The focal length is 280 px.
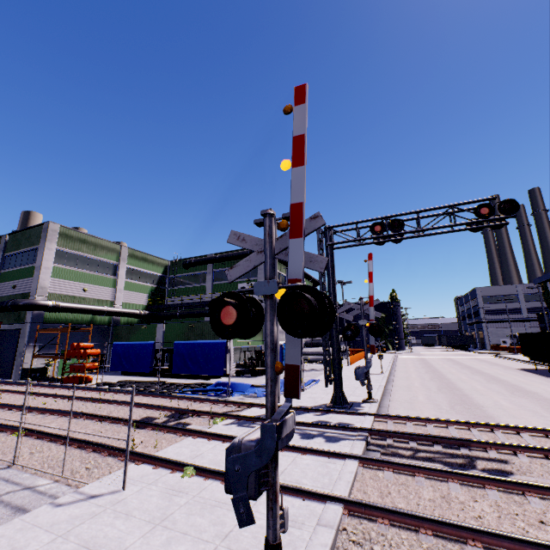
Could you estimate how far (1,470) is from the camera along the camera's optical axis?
7137 millimetres

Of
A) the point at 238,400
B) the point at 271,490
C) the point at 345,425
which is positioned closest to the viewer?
the point at 271,490

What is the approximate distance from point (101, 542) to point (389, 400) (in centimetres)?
1384

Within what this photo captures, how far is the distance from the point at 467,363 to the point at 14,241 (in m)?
55.7

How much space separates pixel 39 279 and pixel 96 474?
27396 mm

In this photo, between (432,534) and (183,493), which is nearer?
(432,534)

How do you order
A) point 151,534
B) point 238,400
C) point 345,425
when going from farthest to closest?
1. point 238,400
2. point 345,425
3. point 151,534

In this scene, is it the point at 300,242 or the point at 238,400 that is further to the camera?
the point at 238,400

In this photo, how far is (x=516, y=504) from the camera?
5.32m

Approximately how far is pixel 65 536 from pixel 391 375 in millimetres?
24911

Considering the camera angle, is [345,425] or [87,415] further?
[87,415]

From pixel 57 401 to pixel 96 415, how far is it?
594 centimetres

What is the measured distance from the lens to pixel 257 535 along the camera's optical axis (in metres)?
4.39

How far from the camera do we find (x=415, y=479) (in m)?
6.19

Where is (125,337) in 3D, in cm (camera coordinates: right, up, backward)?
(-1697, -709, -3130)

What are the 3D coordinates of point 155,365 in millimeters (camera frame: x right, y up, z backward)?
(-11900, -8999, -27297)

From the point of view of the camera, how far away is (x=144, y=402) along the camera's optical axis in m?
14.1

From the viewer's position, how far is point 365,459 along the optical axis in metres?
6.95

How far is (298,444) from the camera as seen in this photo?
816cm

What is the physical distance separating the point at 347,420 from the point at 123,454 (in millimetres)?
7547

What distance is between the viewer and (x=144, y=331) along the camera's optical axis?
99.4ft

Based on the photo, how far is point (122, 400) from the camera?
1356cm

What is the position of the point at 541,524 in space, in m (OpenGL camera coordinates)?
(4.60, -4.31, -4.74)
